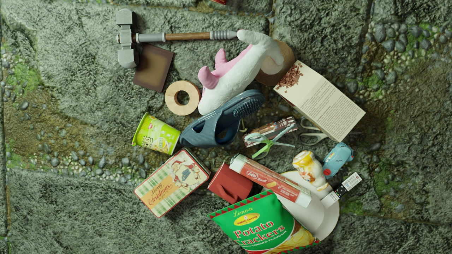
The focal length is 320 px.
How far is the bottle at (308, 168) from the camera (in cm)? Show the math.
Edges: (298, 153), (324, 189)
True span ≈ 11.7 cm
Span in pixels = sqrt((324 - 298)^2 + (189 - 153)^2) = 44 px
Distance = focal length * true span / span in pixels = 320 * 11.7 / 44 = 85.1 cm
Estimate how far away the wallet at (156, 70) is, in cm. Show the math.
Edges: (158, 47), (145, 87)
True span ≈ 11.6 cm
Span in pixels = sqrt((158 - 145)^2 + (87 - 47)^2) = 42 px
Distance = focal length * true span / span in pixels = 320 * 11.6 / 42 = 88.4 cm
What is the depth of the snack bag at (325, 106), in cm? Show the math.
Edges: (286, 73), (352, 128)
True span ≈ 21.6 cm
Span in pixels = sqrt((352 - 286)^2 + (128 - 73)^2) = 86 px
Distance = focal length * true span / span in pixels = 320 * 21.6 / 86 = 80.4 cm
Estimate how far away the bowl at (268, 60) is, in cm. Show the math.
Edges: (285, 43), (264, 85)
True span ≈ 12.1 cm
Span in pixels = sqrt((285 - 264)^2 + (85 - 43)^2) = 47 px
Distance = focal length * true span / span in pixels = 320 * 12.1 / 47 = 82.4 cm
